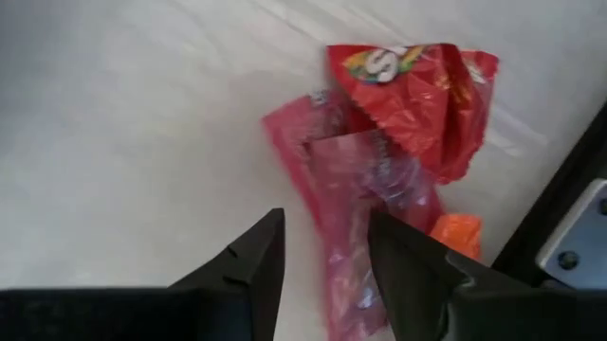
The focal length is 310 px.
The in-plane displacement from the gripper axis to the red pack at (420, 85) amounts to 3cm to the right and 4cm up.
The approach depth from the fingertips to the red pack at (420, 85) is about 3cm.
